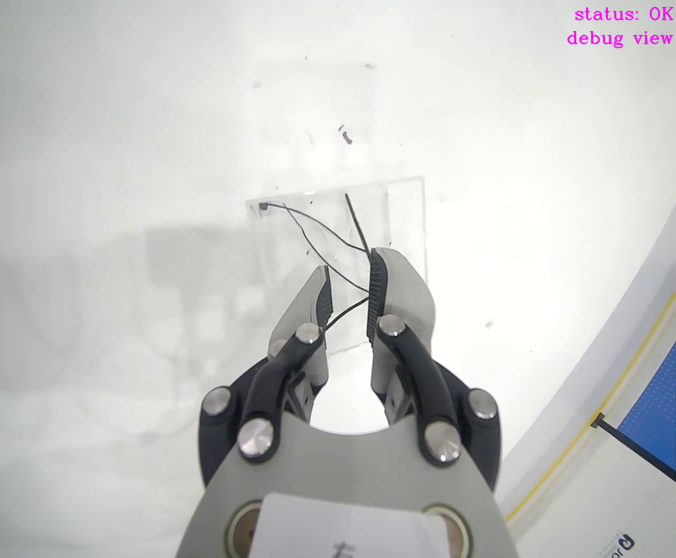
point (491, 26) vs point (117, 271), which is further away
Point (491, 26).
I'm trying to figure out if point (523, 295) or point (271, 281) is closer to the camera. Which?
Point (271, 281).
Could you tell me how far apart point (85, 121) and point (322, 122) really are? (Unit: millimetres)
Approximately 125 millimeters.
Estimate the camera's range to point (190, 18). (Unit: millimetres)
Approximately 113 millimeters.
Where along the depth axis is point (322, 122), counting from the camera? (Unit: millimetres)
Approximately 146 millimeters.
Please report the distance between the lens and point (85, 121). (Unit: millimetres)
Approximately 113 millimeters.
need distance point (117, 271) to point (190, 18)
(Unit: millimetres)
Approximately 141 millimeters.
